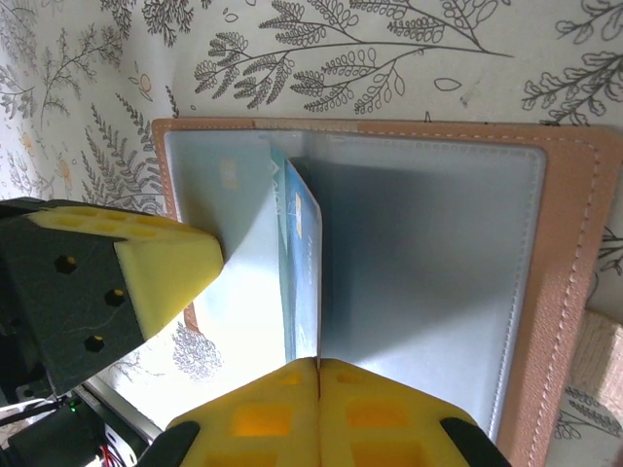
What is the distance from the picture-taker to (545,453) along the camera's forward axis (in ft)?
0.335

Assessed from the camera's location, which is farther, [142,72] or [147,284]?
[142,72]

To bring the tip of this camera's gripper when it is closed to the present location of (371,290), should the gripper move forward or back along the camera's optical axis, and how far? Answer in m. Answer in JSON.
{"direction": "forward", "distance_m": 0.029}

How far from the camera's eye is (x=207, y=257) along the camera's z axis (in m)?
0.147

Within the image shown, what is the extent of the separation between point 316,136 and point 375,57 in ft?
0.095

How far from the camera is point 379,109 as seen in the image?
10.5 cm

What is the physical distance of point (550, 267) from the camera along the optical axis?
0.088 metres

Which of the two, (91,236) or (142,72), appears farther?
(142,72)

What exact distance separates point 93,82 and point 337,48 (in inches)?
5.92

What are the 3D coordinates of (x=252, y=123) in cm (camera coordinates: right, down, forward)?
(-2.2, -3.9, 13.5)

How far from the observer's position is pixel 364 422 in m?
0.071

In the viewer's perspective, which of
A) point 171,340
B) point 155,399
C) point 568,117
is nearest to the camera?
point 568,117

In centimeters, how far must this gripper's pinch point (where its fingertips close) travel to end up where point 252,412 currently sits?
2.6

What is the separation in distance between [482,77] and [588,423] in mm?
91

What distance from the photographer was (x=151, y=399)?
28.3 cm

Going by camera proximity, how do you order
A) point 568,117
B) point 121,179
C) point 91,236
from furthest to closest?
point 121,179
point 91,236
point 568,117

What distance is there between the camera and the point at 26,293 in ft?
0.372

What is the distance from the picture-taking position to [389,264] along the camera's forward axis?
0.380 ft

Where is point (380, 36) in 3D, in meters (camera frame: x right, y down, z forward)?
(0.017, -0.051, 0.099)

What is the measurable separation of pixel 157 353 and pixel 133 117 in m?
0.153

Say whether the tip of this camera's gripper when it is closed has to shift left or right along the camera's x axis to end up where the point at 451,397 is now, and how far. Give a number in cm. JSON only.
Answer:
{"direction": "right", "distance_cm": 4.0}

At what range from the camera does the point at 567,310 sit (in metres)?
0.088

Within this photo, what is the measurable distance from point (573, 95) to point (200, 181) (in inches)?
5.04

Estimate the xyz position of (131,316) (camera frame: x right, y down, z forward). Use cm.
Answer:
(-6.1, 2.8, 12.5)

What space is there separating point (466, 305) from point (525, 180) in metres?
0.037

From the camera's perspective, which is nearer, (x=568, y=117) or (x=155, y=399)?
(x=568, y=117)

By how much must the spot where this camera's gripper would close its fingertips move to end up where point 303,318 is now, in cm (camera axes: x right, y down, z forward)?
(-0.5, -0.8, 3.1)
